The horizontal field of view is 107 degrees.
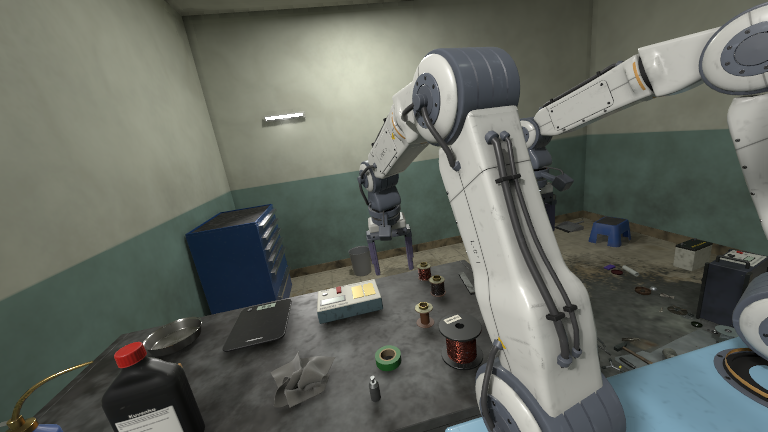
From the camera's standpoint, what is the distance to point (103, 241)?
1291mm

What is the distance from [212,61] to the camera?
270.3cm

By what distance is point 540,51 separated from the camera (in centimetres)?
329.1

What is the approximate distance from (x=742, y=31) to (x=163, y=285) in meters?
2.209

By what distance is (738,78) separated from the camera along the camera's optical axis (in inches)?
12.86

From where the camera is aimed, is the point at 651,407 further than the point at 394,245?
No

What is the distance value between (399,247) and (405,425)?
2.989 metres

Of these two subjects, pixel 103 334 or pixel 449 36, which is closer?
pixel 103 334

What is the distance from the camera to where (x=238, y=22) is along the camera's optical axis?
2671 millimetres

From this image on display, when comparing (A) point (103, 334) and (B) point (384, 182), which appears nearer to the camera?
(B) point (384, 182)

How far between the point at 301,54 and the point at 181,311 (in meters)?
2.461

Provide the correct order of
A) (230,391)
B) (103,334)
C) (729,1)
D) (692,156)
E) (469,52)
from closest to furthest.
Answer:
(469,52) → (230,391) → (103,334) → (729,1) → (692,156)

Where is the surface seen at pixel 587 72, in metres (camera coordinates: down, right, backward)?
(-1.727, 2.449, -3.463)

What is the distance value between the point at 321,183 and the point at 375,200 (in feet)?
8.817

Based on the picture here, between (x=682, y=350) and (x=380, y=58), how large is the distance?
10.702 ft

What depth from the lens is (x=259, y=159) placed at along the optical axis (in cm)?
298.0

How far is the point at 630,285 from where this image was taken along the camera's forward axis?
233.0cm

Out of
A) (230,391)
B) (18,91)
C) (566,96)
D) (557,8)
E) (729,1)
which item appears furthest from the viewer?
(557,8)

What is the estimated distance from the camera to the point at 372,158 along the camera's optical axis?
0.522 meters

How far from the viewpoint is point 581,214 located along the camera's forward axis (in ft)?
12.867

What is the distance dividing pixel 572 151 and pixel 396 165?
4066 millimetres

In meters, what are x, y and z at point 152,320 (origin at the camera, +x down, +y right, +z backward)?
(0.548, -1.213, -1.508)

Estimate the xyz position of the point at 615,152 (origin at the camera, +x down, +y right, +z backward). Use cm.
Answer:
(-73.7, 268.5, -333.7)
